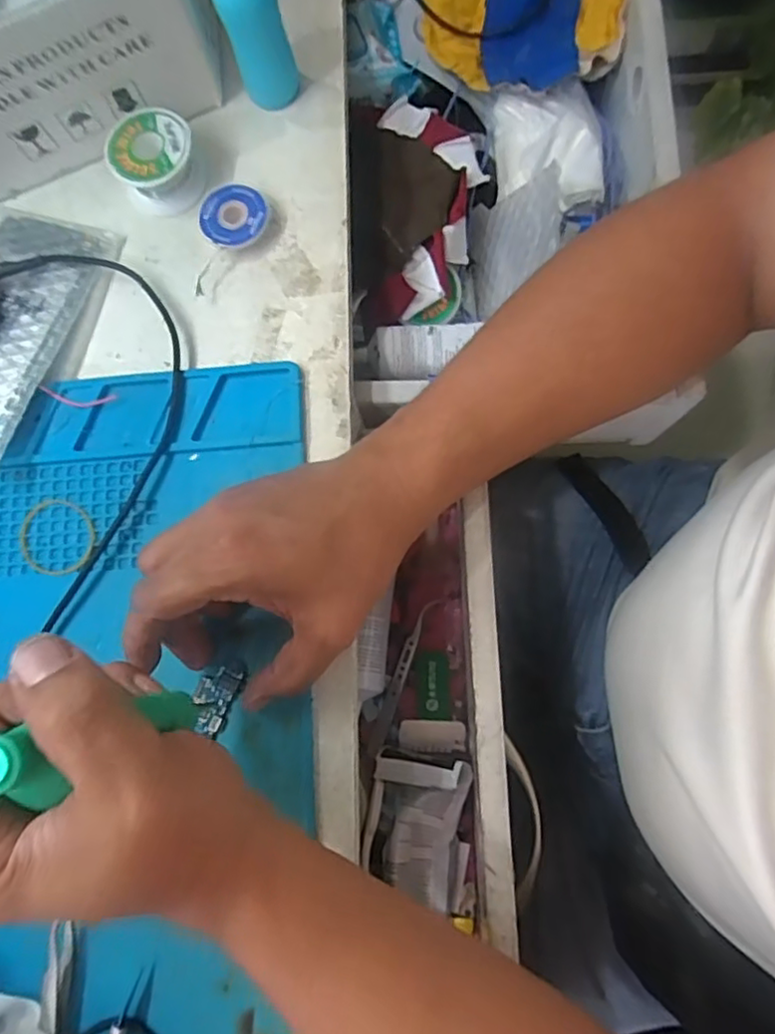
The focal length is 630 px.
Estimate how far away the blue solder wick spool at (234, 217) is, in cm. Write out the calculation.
Edge pixels: (198, 217), (270, 217)
Actual size ≈ 4.5 cm
Size in pixels = 270 - 198 = 72 px
Distance from the camera = focal length · actual size / size in pixels = 630 · 4.5 / 72 = 39.4 cm
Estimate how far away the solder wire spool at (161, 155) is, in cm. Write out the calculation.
Edge pixels: (156, 107), (156, 215)
Actual size ≈ 6.7 cm
Size in pixels = 215 - 107 = 108 px
Distance from the camera = focal length · actual size / size in pixels = 630 · 6.7 / 108 = 39.1 cm
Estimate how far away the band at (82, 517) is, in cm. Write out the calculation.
Edge pixels: (18, 537), (97, 537)
Actual size ≈ 4.5 cm
Size in pixels = 97 - 18 = 79 px
Distance from the camera = focal length · actual size / size in pixels = 630 · 4.5 / 79 = 35.9 cm
